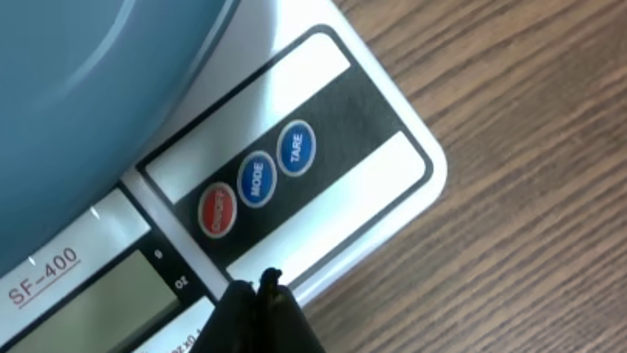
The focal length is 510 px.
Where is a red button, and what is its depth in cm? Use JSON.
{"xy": [217, 205], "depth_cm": 14.3}
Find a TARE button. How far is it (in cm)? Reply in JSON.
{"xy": [257, 169], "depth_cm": 14.3}
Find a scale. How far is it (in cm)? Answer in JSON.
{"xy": [288, 169], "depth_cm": 14.4}
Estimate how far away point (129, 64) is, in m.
0.119
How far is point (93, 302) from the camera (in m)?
0.142
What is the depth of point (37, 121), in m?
0.121
